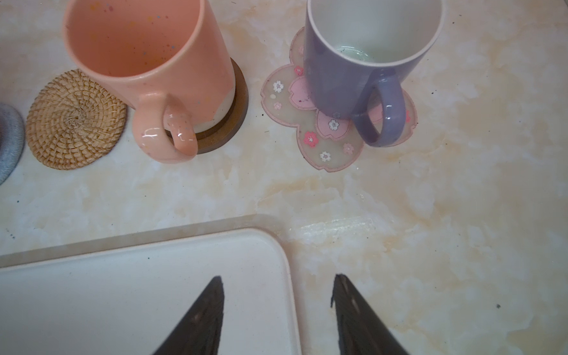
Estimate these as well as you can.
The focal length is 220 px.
The lavender cup @ (368,63) lies at roughly 13 cm from the camera.
The dark brown coaster @ (234,120) has a depth from the camera of 21 cm.
When the spot at (365,126) and the spot at (217,301) are compared by camera distance, the farther is the spot at (365,126).
Comparing the peach cup @ (147,46) and the spot at (101,154), the smaller distance from the camera belongs to the peach cup @ (147,46).
The estimated depth of the spot at (194,174) from the camera is 21 cm.
